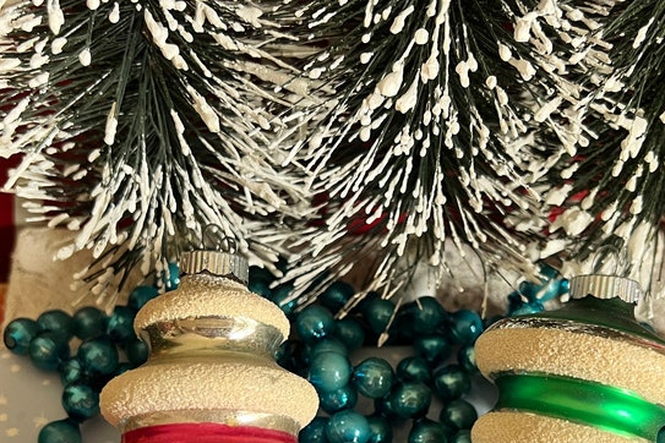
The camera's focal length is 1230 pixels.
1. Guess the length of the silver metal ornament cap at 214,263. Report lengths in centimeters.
It measures roughly 1.5cm.
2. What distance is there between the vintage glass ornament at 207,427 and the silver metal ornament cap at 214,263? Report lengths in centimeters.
approx 4.2cm
